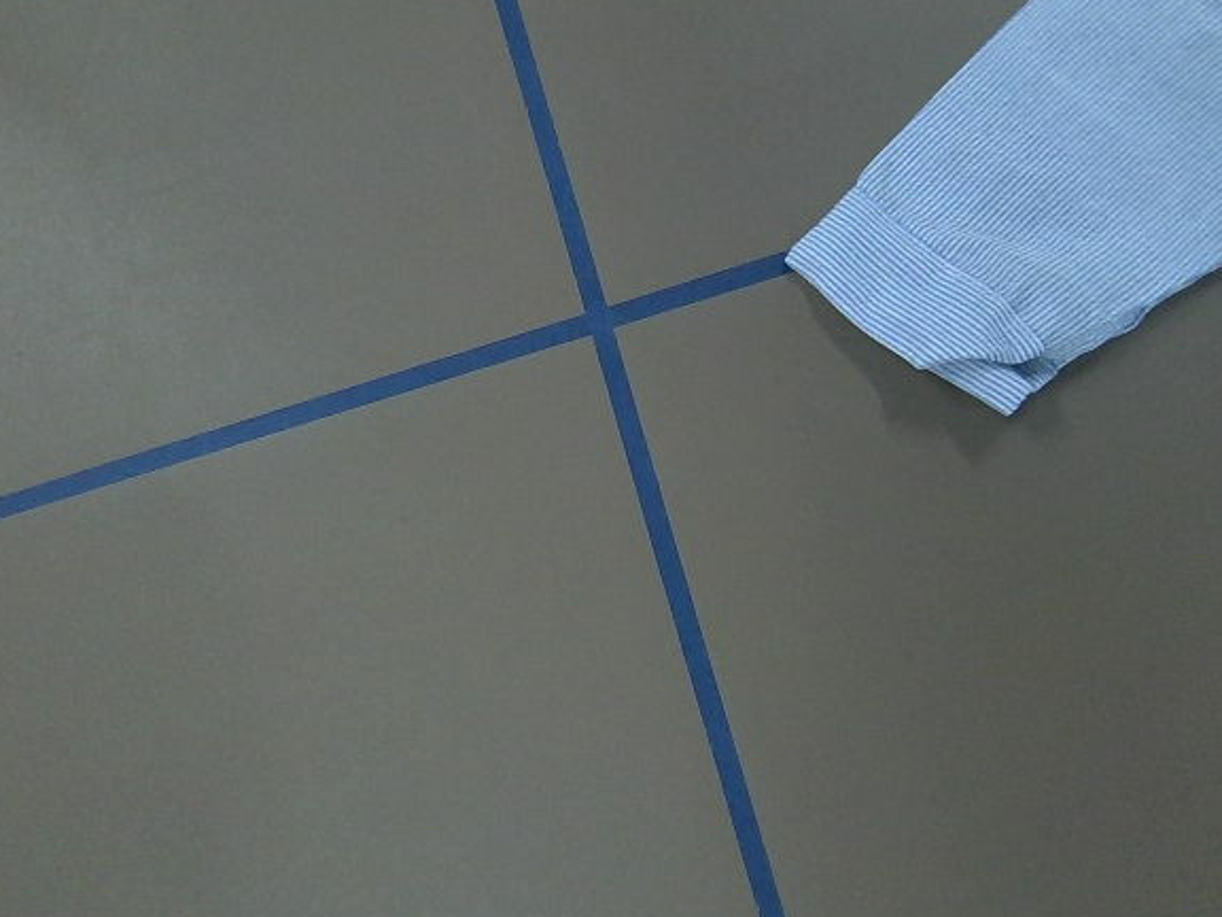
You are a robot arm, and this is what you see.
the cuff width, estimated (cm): 4.2
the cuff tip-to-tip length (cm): 11.1
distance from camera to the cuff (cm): 40.1
